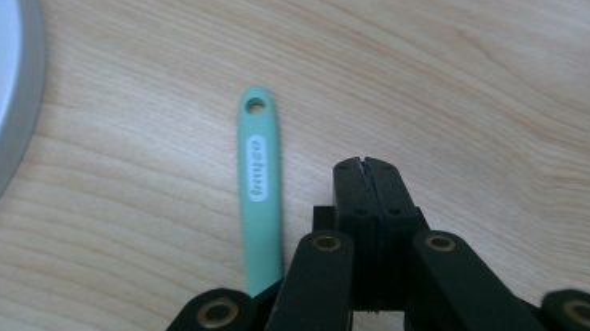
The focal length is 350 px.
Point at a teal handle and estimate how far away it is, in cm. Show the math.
Position in the image: (258, 127)
Edge pixels: (241, 191), (281, 190)
Size in pixels = √((281 - 241)² + (191 - 190)²) = 40 px
True size ≈ 1.4 cm
Distance = focal length × true size / size in pixels = 350 × 1.4 / 40 = 12.2 cm
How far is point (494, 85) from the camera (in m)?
0.145
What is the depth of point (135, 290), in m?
0.120
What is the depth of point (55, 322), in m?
0.117
